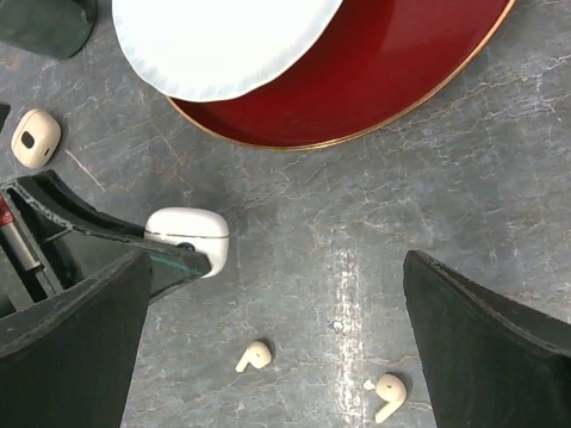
Seen from the camera, the surface at [464, 14] lies at a depth of 282 mm.
The camera is separated from the surface at [497, 20] by 251 mm.
From the camera, the surface at [128, 202] is more distant than the surface at [248, 342] by 60 mm.
The distance from the surface at [248, 342] to the surface at [497, 20] is 261 mm.
The surface at [206, 175] sits 365 mm from the camera.
Taking depth into account, the surface at [464, 14] and the surface at [206, 175] are 212 mm apart.
Checking the surface at [427, 320] against the surface at [327, 233], the farther from the camera turns out to be the surface at [327, 233].
